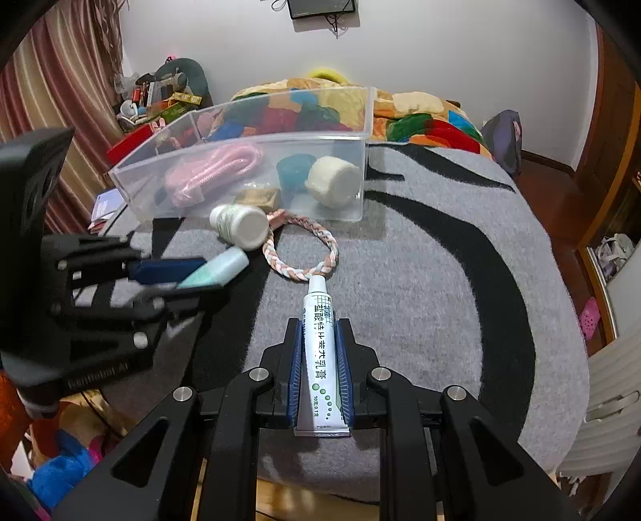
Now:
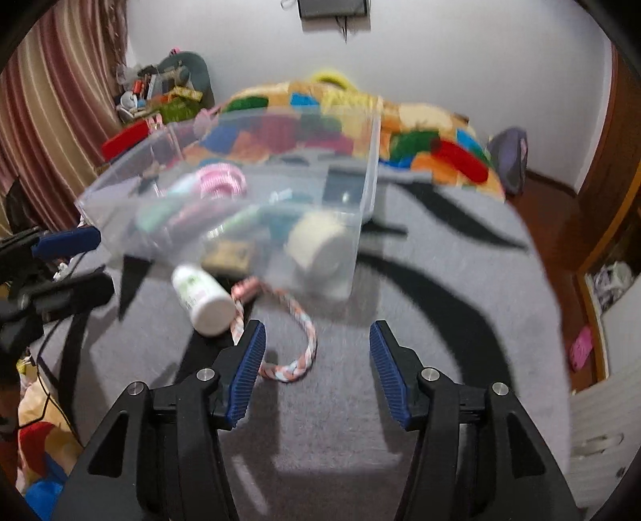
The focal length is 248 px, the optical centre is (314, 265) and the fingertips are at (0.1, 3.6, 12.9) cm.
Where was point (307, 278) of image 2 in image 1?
[326, 206]
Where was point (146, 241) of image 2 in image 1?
[177, 202]
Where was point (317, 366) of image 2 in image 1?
[340, 268]
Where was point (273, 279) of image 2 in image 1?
[296, 212]
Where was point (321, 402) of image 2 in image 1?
[347, 295]
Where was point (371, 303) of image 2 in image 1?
[380, 223]
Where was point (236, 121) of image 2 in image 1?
[246, 101]
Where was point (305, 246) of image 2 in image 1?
[322, 176]
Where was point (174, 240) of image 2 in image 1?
[204, 194]
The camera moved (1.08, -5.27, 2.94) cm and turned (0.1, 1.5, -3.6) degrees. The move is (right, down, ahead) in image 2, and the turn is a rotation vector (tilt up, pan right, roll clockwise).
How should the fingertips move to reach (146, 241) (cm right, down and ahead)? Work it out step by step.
Same point in image 1: (177, 202)
Lens distortion: too large to triangulate
Depth by eye ≈ 16.4 cm
Right of the camera ≈ -13.3 cm
Down from the camera ≈ -1.9 cm
Offset = (right, down, depth) - fingertips = (-13.3, -1.9, 16.4) - (0.1, 3.6, 12.9) = (-13.4, -5.5, 3.5) cm
Would the fingertips close on that exact spot? no
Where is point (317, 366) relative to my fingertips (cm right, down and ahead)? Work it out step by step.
Same point in image 1: (340, 268)
Lens distortion: small
Without the rotation = (340, 268) rotated by (-0.1, -1.5, 3.6) degrees = (333, 270)
Disparity in y = 270 - 366 = -96 px
Pixels from centre = 270 - 265 = 5 px
Depth = (focal length · move down - pixels from centre · move ahead) / disparity = (248 · (-5.27) - 5 · 2.94) / (-96) = (-1306.96 - 14.7) / (-96) = -1321.66 / (-96) = 13.8 cm
Right of the camera ≈ 0.2 cm
Down from the camera ≈ 5.9 cm
Offset = (right, down, depth) - fingertips = (0.2, 5.9, 13.8) - (0.1, 3.6, 12.9) = (0.1, 2.3, 0.9) cm
Would the fingertips close on that exact spot? no
